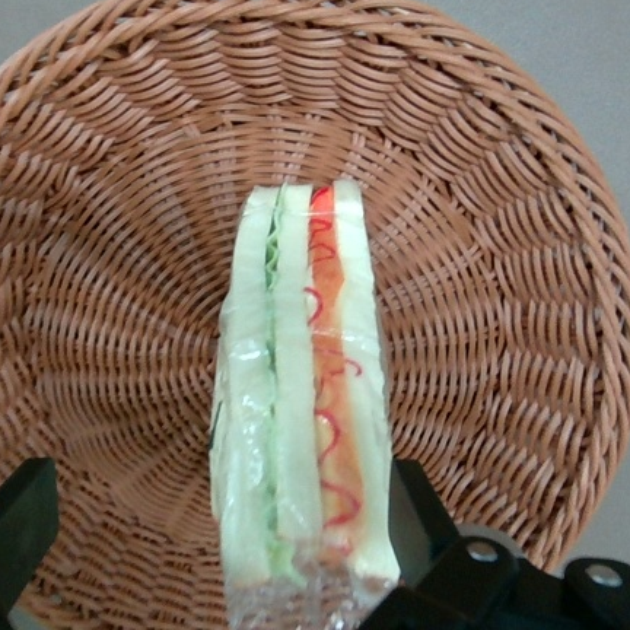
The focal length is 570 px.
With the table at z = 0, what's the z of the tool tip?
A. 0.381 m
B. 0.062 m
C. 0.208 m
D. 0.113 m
D
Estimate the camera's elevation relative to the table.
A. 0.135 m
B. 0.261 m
B
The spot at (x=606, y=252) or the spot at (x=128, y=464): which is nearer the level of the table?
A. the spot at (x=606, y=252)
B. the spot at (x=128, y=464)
B
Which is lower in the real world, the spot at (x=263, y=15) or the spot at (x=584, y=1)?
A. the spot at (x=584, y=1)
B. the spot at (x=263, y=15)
A
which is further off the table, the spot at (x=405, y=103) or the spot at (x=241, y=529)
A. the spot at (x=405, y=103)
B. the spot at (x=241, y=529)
B
